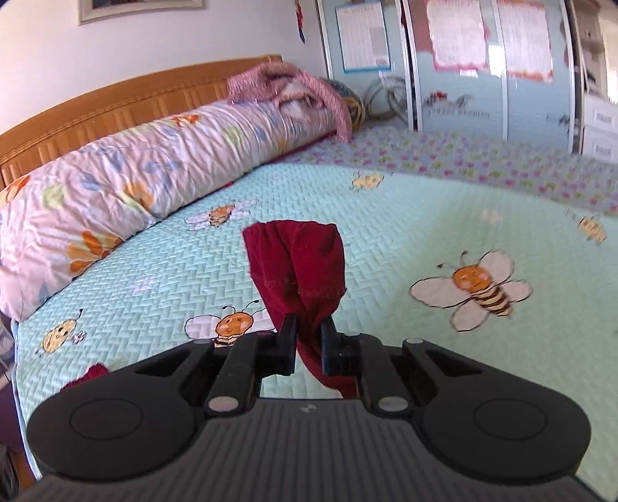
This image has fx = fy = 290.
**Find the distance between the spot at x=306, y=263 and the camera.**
0.138 meters

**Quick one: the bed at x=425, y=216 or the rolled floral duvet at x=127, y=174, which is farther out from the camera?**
the rolled floral duvet

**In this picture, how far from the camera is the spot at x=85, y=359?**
0.310 meters

